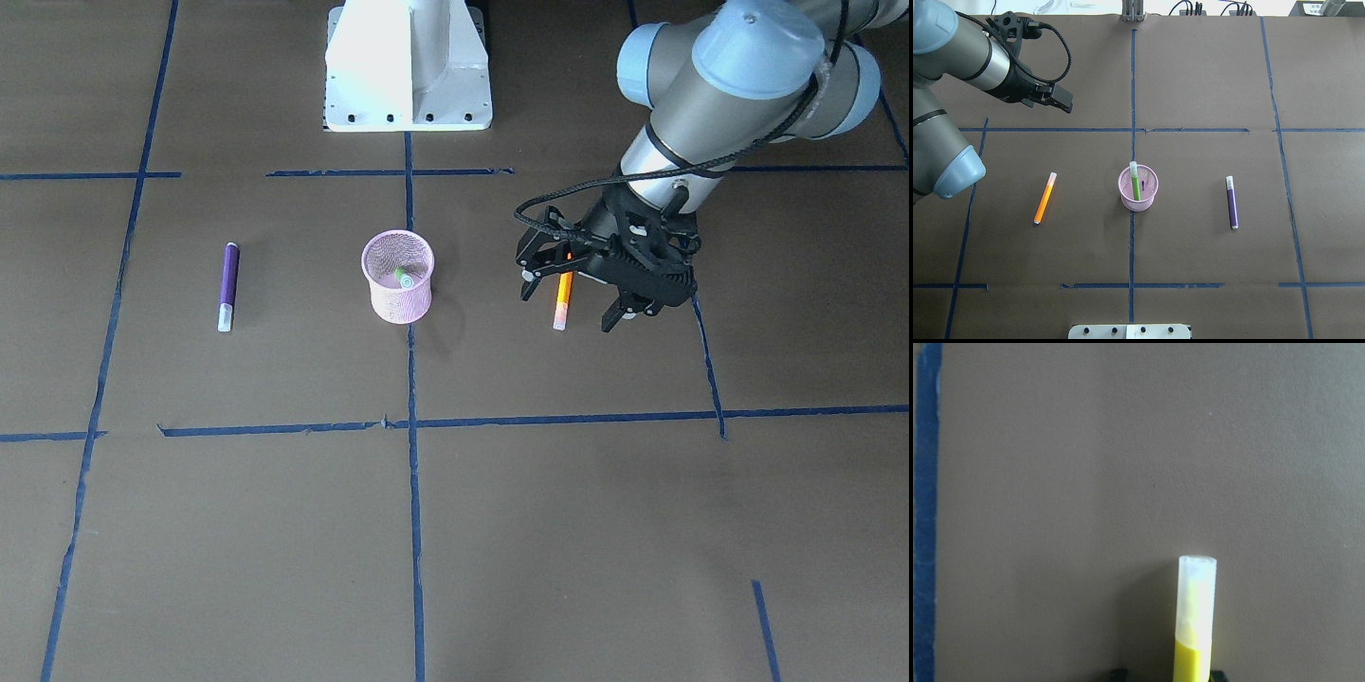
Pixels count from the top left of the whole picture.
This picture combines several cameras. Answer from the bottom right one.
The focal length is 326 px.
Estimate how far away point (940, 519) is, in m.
0.139
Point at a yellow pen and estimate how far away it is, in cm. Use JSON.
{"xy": [1195, 625], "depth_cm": 13.3}
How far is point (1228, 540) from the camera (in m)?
0.143
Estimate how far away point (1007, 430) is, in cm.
13.6
